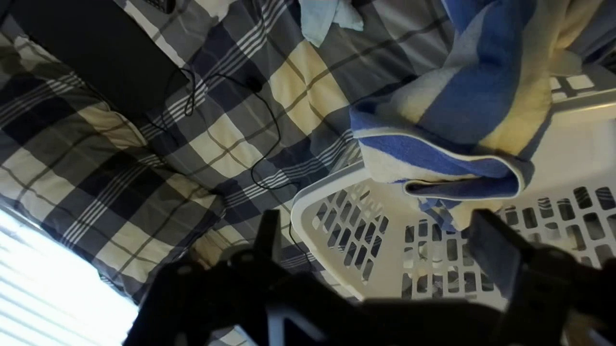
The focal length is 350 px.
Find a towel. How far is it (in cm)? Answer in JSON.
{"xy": [315, 28], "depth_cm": 61.4}
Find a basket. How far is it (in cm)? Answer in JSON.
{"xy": [377, 243], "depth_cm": 84.5}
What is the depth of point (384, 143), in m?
0.45
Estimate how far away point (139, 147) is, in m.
0.96
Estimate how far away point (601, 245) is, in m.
0.62
